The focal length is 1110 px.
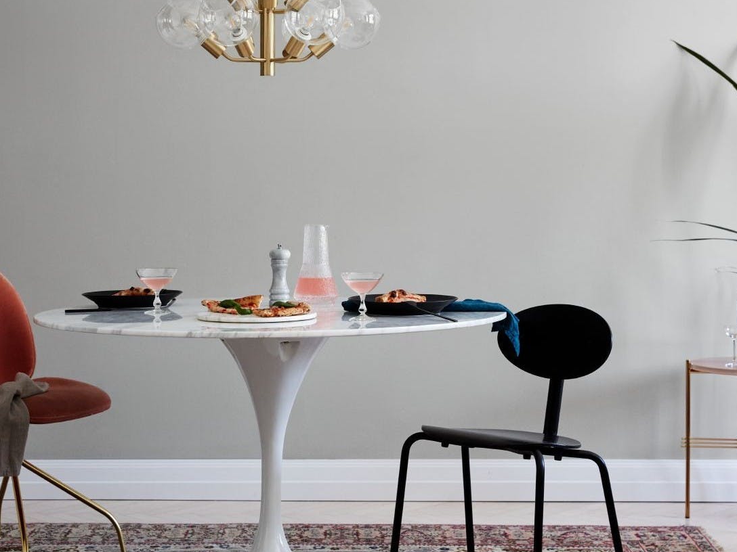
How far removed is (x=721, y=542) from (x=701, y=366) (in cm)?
59

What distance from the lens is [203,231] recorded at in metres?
4.08

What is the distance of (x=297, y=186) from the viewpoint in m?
4.09

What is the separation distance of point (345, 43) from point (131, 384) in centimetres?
184

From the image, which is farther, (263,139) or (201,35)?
(263,139)

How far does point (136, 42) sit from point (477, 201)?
4.53ft

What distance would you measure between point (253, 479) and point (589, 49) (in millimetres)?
2015

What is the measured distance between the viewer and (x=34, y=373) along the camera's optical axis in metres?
3.91

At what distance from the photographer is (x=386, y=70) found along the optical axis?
408 centimetres

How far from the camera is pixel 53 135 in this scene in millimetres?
4055

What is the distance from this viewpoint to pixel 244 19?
2741mm

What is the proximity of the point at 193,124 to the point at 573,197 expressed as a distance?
1425mm

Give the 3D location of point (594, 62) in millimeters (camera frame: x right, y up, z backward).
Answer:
(830, 786, -4101)

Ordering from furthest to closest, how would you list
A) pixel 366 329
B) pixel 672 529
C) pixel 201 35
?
pixel 672 529, pixel 201 35, pixel 366 329

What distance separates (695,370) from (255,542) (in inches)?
66.9

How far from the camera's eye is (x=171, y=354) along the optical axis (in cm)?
409

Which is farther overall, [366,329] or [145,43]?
[145,43]

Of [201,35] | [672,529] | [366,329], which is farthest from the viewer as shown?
[672,529]

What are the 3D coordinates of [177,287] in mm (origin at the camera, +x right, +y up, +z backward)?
(-690, -43, -3998)

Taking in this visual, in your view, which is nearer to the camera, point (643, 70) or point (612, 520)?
point (612, 520)

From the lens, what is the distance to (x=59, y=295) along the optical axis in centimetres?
407

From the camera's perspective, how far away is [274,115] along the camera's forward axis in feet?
13.4

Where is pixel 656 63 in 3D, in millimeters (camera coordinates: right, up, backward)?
(1052, 780, -4090)
